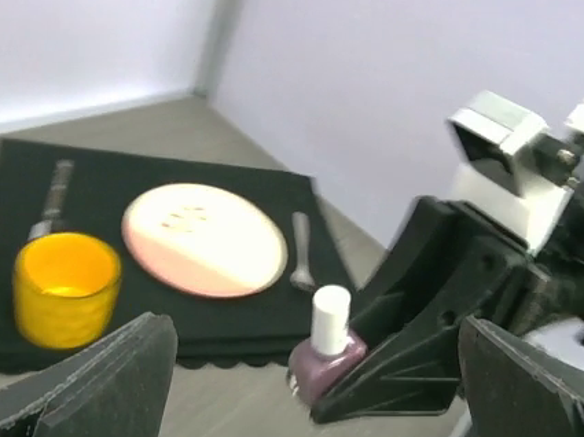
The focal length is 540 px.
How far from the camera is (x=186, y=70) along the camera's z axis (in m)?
1.027

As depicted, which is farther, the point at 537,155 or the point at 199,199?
the point at 199,199

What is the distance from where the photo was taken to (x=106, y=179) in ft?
2.463

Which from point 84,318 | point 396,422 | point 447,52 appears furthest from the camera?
point 447,52

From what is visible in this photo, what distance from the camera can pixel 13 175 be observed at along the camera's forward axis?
69.7 cm

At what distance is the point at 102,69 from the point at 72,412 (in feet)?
2.864

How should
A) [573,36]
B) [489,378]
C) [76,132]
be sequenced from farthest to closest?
[76,132] > [573,36] > [489,378]

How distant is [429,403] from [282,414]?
0.341m

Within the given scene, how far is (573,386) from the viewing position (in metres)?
0.086

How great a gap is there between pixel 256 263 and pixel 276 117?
1.171 feet

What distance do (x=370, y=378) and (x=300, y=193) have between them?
65.5cm

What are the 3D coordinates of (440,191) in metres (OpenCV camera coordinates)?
(0.230, -0.041, 0.829)

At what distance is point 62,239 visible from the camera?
0.546 m

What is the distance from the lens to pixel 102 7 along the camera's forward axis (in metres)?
0.811

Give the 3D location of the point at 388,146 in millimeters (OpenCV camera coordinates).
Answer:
(154, -114, 863)

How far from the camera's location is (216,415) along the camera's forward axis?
1.797 feet

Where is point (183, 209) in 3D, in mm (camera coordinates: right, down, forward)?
(-147, -11, 753)

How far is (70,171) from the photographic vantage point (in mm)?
737

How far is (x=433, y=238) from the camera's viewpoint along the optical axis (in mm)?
267

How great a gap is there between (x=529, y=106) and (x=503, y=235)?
53.0cm

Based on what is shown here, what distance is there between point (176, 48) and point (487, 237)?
2.722 feet

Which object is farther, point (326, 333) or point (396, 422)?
point (396, 422)

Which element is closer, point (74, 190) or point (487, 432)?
point (487, 432)
